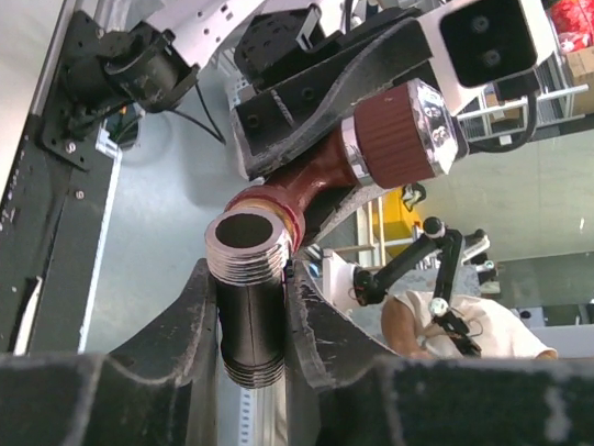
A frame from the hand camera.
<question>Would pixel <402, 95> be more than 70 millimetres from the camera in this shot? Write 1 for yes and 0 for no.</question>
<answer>1</answer>
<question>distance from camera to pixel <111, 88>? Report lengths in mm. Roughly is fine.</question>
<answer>497 millimetres</answer>
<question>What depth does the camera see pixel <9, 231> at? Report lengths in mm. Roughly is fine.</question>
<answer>433 millimetres</answer>
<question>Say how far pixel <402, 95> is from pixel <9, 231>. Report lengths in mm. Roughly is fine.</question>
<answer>413 millimetres</answer>
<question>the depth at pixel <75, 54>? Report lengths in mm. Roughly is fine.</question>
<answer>532 millimetres</answer>
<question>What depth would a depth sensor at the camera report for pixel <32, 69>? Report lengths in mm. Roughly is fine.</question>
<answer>489 millimetres</answer>
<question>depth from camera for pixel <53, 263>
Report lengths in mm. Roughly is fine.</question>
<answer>471 millimetres</answer>
